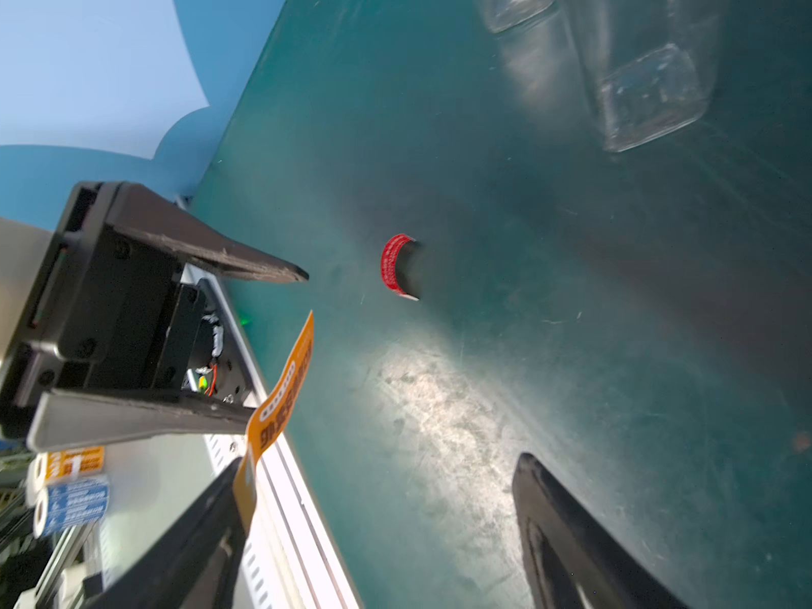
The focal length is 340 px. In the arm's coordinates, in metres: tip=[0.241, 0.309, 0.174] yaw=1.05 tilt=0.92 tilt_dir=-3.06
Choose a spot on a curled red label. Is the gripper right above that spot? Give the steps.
Curled red label: pixel (396, 266)
Spot straight below the gripper: (526, 422)
Offset right in the image ≈ -0.099 m
Offset up in the image ≈ 0.117 m
Image right, in the arm's axes = (cos(yaw), sin(yaw)) = (cos(1.05), sin(1.05)) = (0.498, 0.867)
Image up, in the arm's axes = (-sin(yaw), cos(yaw)) = (-0.867, 0.498)
Move = offset right × image right + offset up × image up = -0.099 × (0.498, 0.867) + 0.117 × (-0.867, 0.498) = (-0.151, -0.028) m
Target = tip + move = (0.241, 0.309) + (-0.151, -0.028) = (0.090, 0.281) m
Distance to move = √((-0.151)² + (-0.028)²) = 0.154 m
Lined up (within 0.02 m)? 0.154 ≥ 0.02, so no
